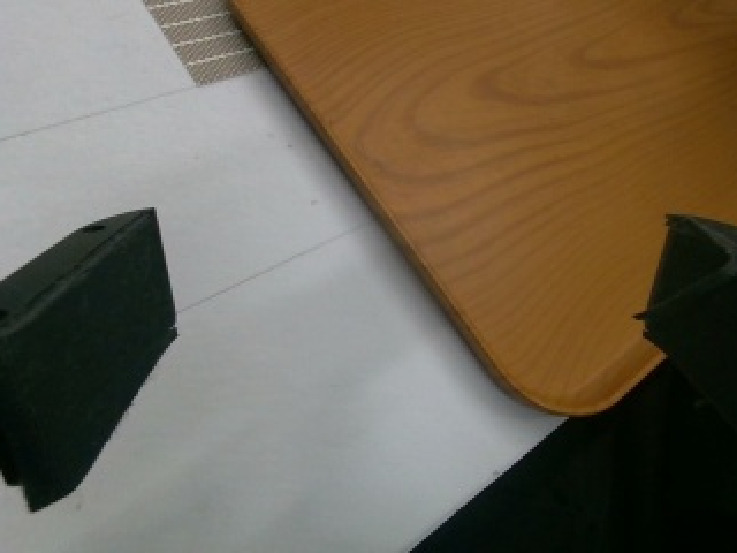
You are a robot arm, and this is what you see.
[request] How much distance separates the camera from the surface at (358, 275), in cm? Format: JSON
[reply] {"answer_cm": 19.5}
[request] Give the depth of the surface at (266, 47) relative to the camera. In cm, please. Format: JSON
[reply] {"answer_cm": 22.4}
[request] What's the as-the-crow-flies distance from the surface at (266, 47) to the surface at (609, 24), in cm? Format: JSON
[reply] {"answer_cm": 21.4}
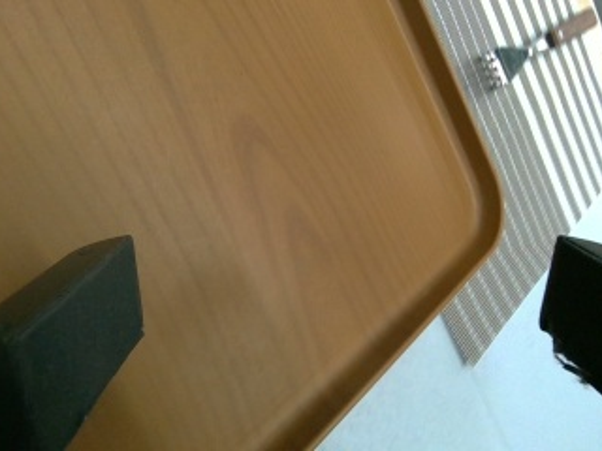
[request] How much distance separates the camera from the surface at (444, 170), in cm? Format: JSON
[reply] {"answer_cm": 21.4}
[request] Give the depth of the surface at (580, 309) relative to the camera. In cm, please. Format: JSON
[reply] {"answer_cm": 8.1}
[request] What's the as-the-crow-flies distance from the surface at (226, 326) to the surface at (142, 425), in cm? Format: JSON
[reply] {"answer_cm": 3.9}
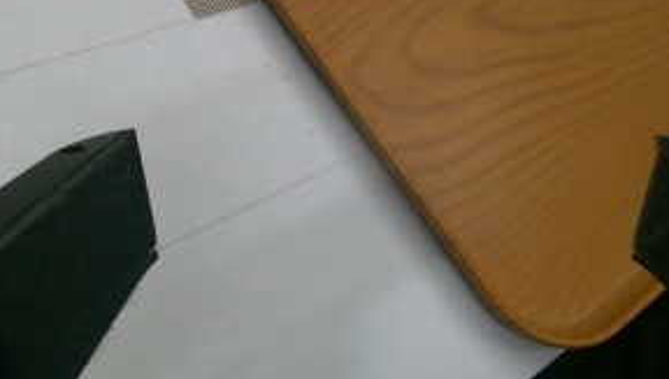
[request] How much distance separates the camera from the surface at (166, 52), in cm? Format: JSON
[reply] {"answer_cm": 21.5}
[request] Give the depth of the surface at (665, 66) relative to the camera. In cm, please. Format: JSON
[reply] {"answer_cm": 26.2}
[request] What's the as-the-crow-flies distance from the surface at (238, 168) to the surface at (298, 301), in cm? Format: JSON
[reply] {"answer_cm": 5.6}
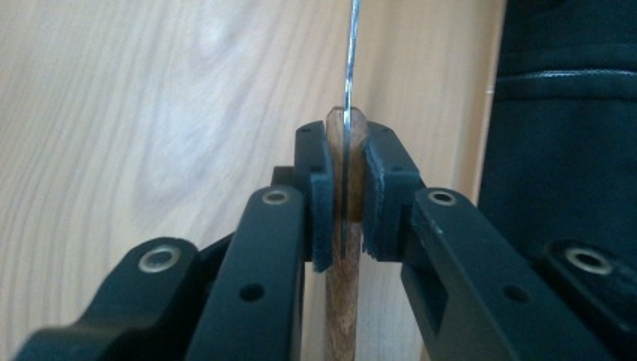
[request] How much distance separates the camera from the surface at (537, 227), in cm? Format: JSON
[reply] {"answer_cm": 16.7}
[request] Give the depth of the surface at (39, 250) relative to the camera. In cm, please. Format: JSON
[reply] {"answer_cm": 13.9}
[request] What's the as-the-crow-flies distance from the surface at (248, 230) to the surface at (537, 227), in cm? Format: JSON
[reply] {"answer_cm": 16.2}
